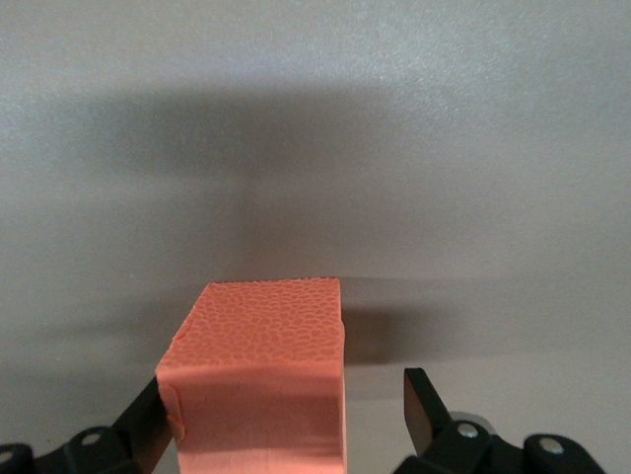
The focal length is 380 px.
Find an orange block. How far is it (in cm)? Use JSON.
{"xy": [250, 370], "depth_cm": 11.6}
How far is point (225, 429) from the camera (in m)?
0.12
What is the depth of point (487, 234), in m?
0.16
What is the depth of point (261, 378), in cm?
11.7
